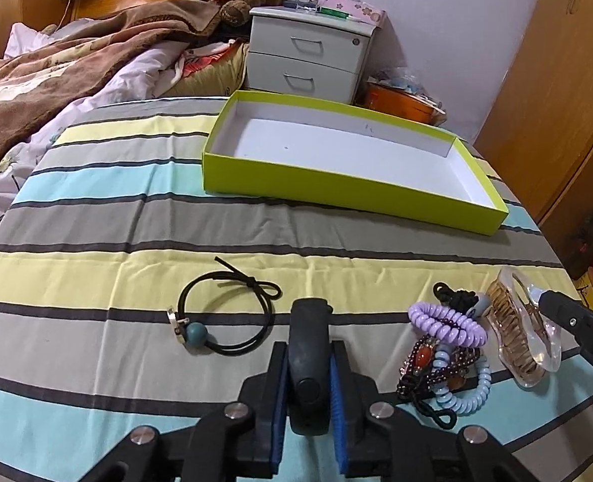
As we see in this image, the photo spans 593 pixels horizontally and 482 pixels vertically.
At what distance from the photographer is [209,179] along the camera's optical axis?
226 mm

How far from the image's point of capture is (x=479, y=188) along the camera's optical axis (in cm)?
29.3

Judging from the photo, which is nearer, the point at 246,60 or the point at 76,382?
the point at 76,382

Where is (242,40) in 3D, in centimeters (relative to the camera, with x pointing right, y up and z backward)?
(-20.0, 73.2, -93.7)

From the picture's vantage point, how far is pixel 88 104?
0.45 m

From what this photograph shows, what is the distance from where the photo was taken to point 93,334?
5.57 inches

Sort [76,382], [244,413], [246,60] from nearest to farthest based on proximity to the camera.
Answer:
[244,413] → [76,382] → [246,60]

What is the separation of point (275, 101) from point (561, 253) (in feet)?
2.91

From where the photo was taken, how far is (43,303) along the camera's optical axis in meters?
0.14

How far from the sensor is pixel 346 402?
7.4cm

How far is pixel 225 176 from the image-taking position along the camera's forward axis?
223 millimetres

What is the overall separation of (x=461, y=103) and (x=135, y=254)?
151.6 cm

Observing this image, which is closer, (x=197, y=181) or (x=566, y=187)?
(x=197, y=181)

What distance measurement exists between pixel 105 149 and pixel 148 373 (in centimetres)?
23.9

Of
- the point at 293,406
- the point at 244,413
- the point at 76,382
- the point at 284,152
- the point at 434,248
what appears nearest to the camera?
the point at 244,413

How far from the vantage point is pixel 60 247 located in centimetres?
17.6

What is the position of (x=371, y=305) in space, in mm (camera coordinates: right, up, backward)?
(47, -40, -188)

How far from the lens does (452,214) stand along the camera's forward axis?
246 millimetres

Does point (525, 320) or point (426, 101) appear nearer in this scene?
point (525, 320)

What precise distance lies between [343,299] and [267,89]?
101.1 cm

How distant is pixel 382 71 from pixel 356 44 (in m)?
0.46

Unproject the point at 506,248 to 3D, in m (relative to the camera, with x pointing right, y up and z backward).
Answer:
(0.211, -0.002, -0.259)

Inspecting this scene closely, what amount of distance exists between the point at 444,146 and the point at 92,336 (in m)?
0.41
